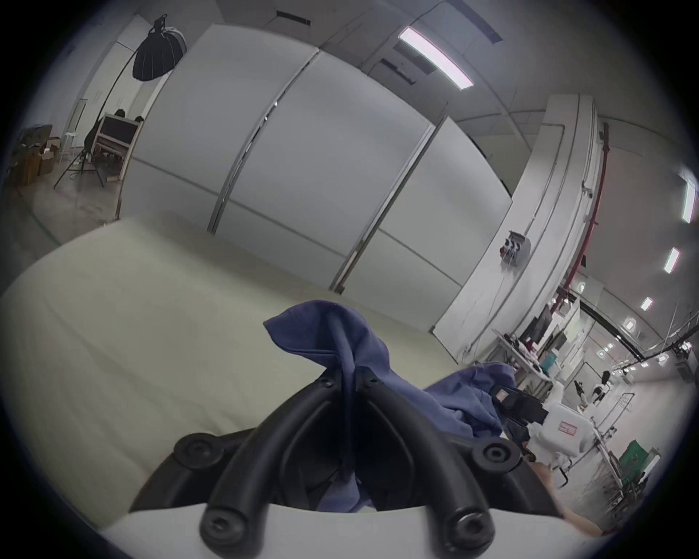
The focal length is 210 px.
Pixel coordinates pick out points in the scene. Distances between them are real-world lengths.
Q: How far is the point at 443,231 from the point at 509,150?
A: The distance from the point at 443,231 to the point at 509,150 is 638 cm.
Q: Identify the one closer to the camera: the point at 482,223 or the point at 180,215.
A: Of the point at 482,223 and the point at 180,215, the lower depth value goes to the point at 180,215.
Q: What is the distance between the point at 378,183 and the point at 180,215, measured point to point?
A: Measured in 3D, the distance from the point at 378,183 to the point at 180,215 is 142 cm.
